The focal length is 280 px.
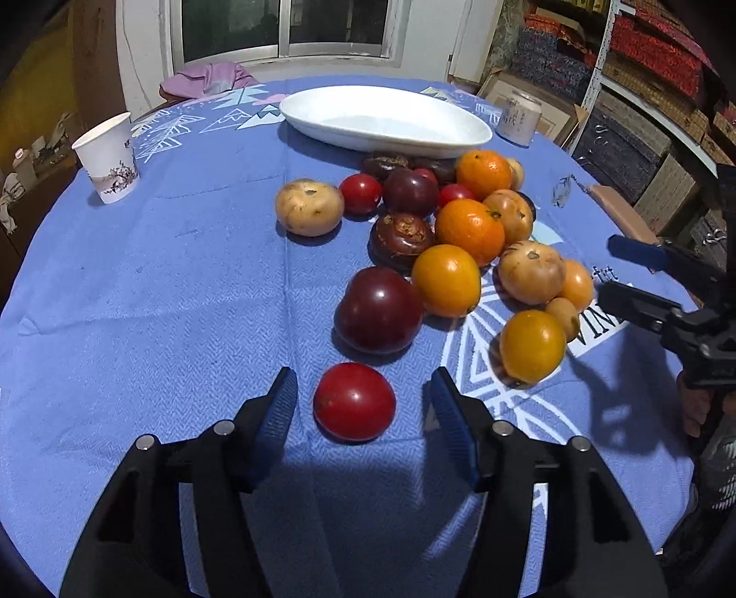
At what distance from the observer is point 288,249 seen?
171 millimetres

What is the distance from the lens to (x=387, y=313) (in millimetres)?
115

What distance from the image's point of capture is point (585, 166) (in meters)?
0.88

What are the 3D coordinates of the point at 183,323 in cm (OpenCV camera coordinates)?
(-9.9, 1.1, 13.3)

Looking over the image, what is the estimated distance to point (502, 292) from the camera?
0.17 metres

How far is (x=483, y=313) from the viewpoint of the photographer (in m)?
0.16

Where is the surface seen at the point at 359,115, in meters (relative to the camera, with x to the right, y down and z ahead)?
(-0.006, -0.254, 0.321)

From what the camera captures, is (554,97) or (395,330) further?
(554,97)

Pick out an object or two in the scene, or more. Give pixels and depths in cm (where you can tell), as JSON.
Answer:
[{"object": "lone red tomato", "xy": [354, 400], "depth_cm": 9.8}, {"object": "empty white oval plate", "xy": [460, 143], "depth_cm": 21.6}, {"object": "paper cup", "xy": [111, 157]}, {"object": "drink can", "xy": [518, 117], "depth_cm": 32.9}]

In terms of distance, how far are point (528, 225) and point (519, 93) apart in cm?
33.5

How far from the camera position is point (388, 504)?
0.09 meters

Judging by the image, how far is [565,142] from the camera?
0.84m

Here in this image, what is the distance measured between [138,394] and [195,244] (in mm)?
107

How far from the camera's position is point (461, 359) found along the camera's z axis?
14.1 centimetres

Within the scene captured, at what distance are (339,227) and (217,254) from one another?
0.08 meters

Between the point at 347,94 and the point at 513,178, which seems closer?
the point at 513,178

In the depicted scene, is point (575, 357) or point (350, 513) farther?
point (575, 357)

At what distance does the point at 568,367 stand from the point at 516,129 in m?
0.40
